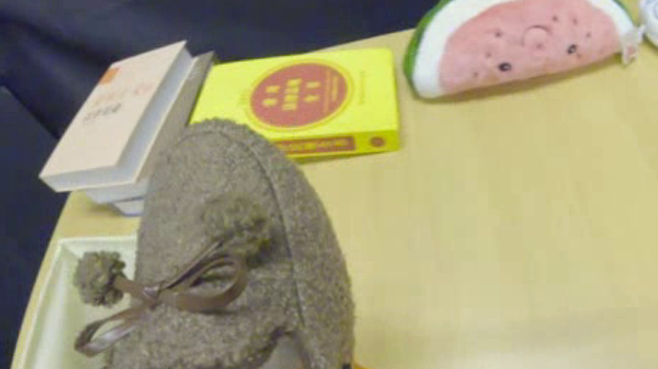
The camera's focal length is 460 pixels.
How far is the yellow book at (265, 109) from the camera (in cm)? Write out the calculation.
Actual span ≈ 26.9 cm
Opposite edges: (191, 116), (397, 97)
Span in pixels = √((397 - 191)² + (116 - 97)²) = 207 px
Distance = focal length × actual span / span in pixels = 460 × 26.9 / 207 = 59.8 cm
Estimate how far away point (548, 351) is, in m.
0.335
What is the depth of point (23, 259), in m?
0.914
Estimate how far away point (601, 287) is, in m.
0.361
